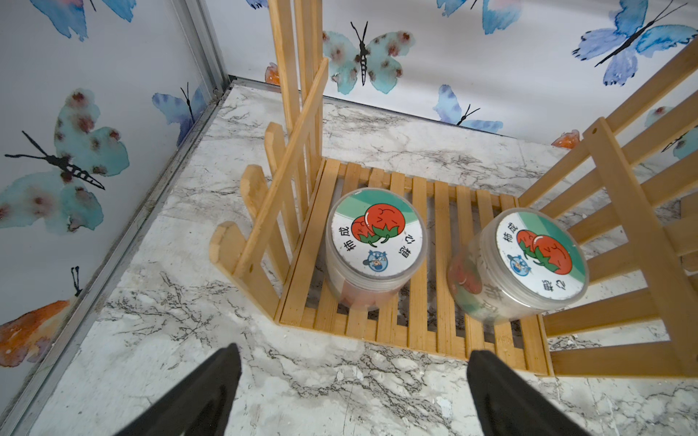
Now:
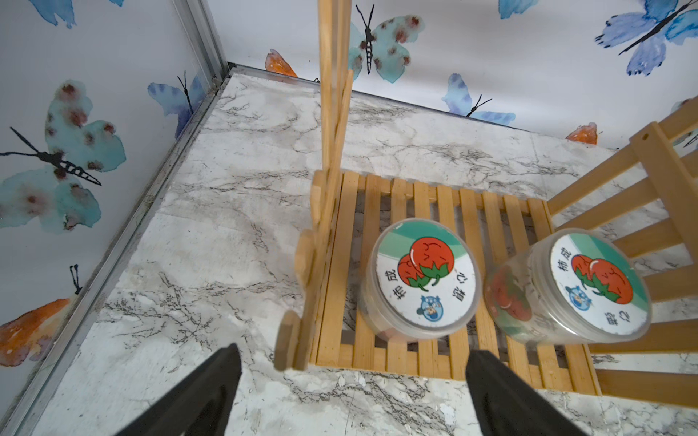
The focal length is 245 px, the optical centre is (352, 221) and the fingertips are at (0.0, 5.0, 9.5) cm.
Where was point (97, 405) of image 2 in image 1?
[96, 402]
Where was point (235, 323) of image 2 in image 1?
[234, 321]
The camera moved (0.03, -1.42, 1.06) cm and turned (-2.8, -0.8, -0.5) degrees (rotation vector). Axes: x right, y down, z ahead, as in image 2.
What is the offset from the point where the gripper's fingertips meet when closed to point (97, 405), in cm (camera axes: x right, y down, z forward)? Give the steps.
Match in image 1: (96, 402)
Lens distortion: small
With the camera's turn undone = (96, 402) rotated by (2.8, 0.8, 0.5) degrees = (110, 380)
Disparity in y = 380 - 405 = -25 px
Pixels from centre = 380 - 221 = 159 px
Depth = (focal length * move down - pixels from centre * move ahead) / disparity = (245 * (-1.42) - 159 * 1.06) / (-25) = (-347.9 - 168.54) / (-25) = -516.44 / (-25) = 20.7 cm
Right of the camera ≈ -21.7 cm
Down from the camera ≈ 14.6 cm
From the fingertips = (right, down, depth) - fingertips = (-21.7, 14.6, 20.7) - (0.0, 5.0, 9.5) = (-21.7, 9.6, 11.2) cm
Would the fingertips close on that exact spot? no
